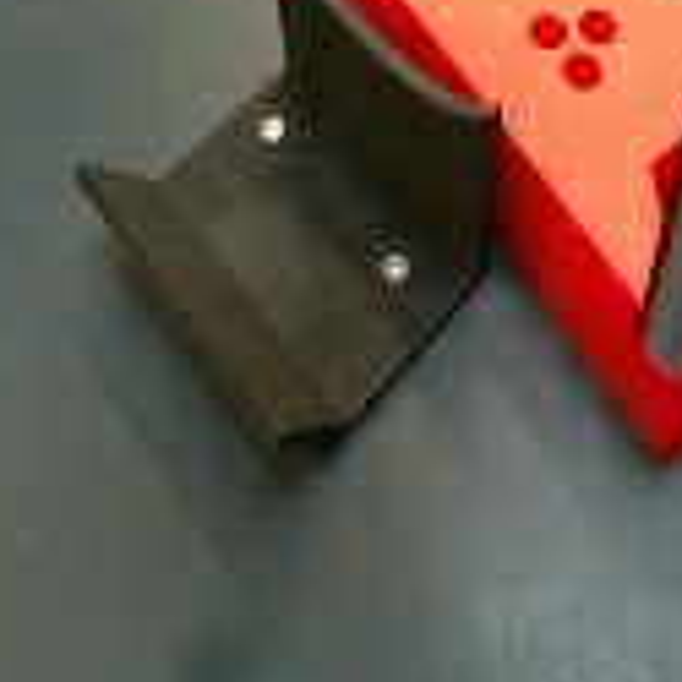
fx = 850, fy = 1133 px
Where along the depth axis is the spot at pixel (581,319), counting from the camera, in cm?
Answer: Maybe 30.7cm.
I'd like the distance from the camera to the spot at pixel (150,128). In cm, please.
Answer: 38.2cm or so.
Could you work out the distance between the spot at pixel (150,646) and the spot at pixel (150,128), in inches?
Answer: Estimated: 6.8in.
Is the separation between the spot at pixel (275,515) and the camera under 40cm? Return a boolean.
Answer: True
